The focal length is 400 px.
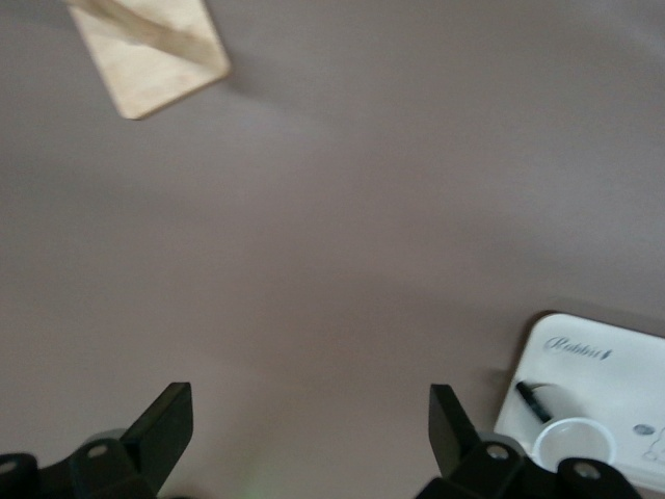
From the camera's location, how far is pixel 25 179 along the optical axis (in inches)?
22.74

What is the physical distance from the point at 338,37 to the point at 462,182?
0.241 metres

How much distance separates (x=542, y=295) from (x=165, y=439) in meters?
0.535

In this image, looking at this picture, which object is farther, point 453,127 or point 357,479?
point 357,479

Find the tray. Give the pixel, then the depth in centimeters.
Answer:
(592, 364), 55.6 centimeters

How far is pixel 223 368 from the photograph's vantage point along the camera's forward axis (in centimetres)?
61.3

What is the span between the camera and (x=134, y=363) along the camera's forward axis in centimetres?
62.6

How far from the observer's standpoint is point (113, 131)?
0.551m

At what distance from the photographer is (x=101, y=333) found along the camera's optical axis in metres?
0.620

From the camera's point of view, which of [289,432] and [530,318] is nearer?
[530,318]

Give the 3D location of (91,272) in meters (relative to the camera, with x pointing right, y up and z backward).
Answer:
(-0.366, -0.029, -0.600)

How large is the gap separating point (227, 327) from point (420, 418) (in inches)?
12.55

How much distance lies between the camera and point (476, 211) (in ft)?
1.734

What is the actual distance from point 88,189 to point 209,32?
278 millimetres

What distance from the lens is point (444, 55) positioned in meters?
0.492

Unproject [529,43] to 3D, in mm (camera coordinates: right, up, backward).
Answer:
(233, 254, -480)

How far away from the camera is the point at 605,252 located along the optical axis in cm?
52.4

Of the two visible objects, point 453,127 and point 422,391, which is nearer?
point 453,127
